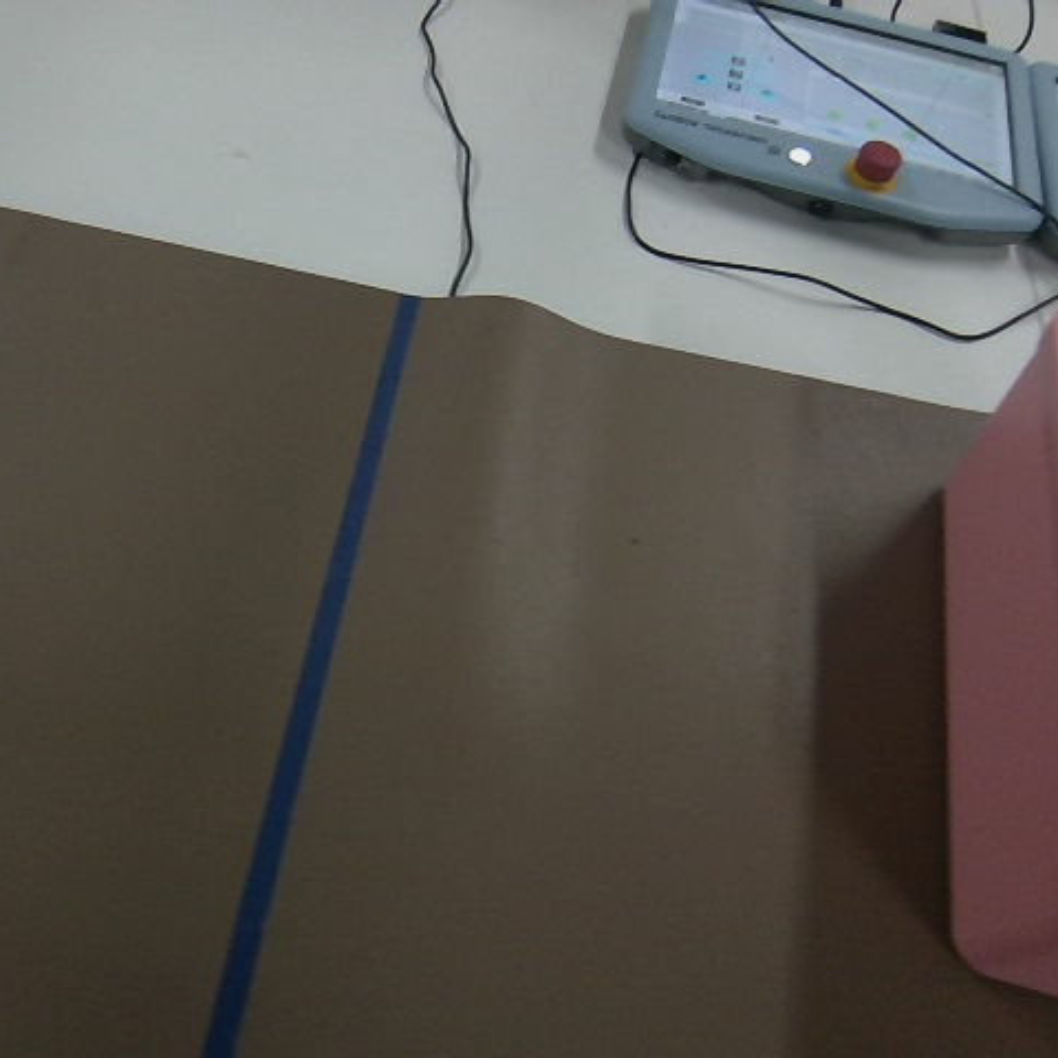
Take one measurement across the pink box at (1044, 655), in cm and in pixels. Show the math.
True size ≈ 23.4 cm
Edge pixels: (1044, 338), (1044, 990)
Size in the image = 990 - 338 = 652 px
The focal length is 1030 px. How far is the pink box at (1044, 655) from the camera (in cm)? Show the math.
Depth = focal length · true size / size in the image = 1030 · 23.4 / 652 = 37.0 cm
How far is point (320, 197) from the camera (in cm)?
69.4
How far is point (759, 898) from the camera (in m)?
0.366
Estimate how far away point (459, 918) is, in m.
0.353
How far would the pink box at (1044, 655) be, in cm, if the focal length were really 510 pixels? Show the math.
Depth = focal length · true size / size in the image = 510 · 23.4 / 652 = 18.3 cm
